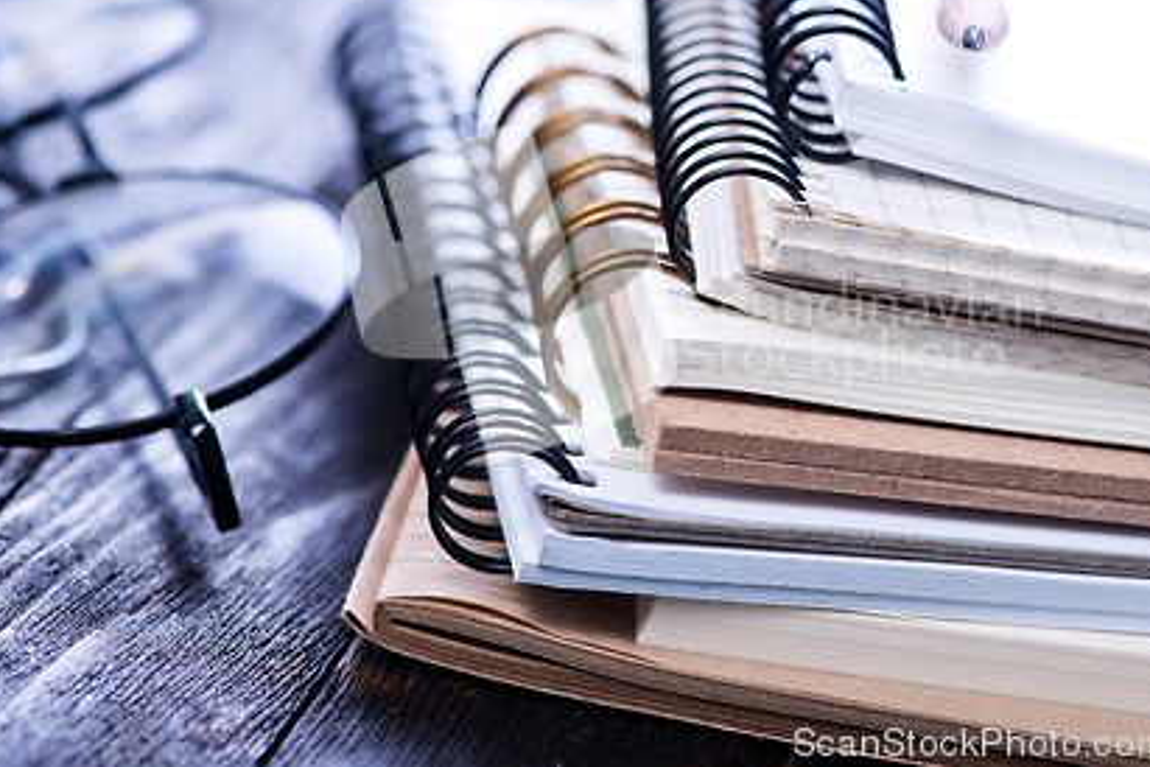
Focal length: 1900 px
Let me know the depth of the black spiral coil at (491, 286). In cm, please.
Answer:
Roughly 37.0cm from the viewpoint.
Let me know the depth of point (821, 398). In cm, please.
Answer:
Roughly 31.9cm from the viewpoint.
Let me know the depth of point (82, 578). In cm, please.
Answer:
Roughly 34.1cm from the viewpoint.
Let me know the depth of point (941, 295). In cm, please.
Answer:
Roughly 31.7cm from the viewpoint.
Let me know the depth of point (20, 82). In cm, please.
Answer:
Roughly 43.9cm from the viewpoint.
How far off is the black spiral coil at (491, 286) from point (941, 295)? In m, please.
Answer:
The distance is about 0.096m.
